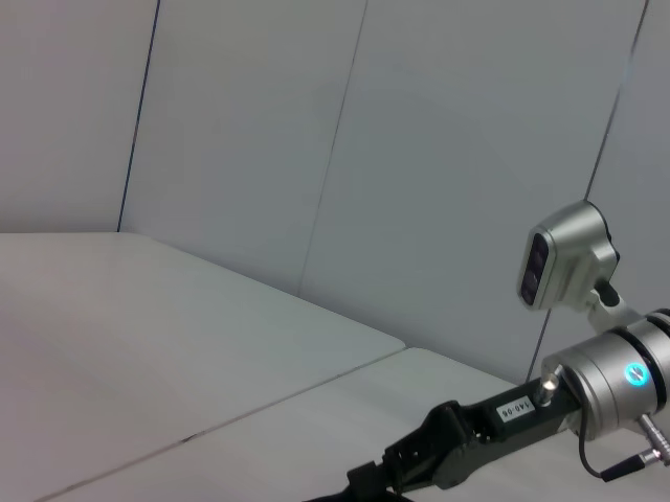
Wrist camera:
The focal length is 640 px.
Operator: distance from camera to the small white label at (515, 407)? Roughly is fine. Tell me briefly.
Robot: Looks like 40 cm.
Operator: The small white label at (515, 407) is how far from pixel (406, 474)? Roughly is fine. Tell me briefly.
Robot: 8 cm or so.
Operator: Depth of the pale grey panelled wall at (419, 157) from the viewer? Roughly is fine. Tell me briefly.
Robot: Roughly 92 cm from the viewpoint.
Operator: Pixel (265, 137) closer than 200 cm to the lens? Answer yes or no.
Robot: Yes
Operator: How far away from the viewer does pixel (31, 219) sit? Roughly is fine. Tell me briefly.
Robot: Estimated at 101 cm.
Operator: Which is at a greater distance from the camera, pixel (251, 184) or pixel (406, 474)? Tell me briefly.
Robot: Pixel (251, 184), it's more distant.
